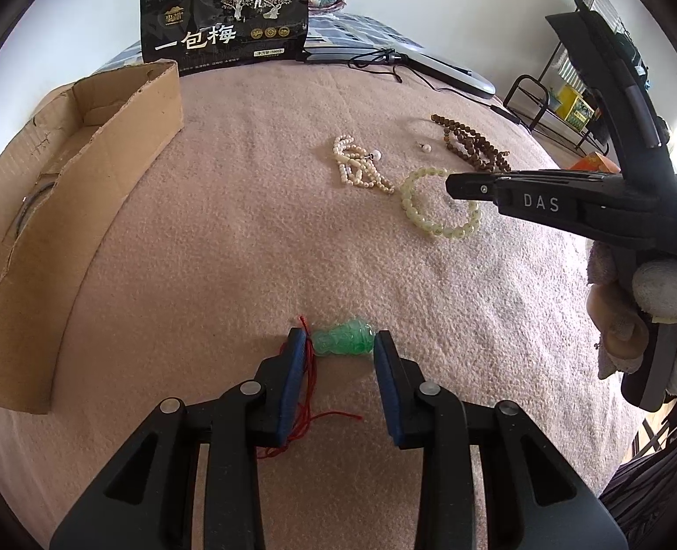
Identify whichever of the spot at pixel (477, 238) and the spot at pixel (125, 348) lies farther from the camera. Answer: the spot at pixel (477, 238)
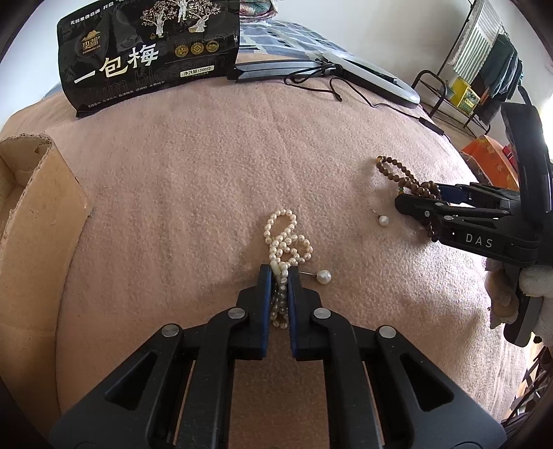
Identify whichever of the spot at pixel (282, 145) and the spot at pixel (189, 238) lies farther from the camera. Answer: the spot at pixel (282, 145)
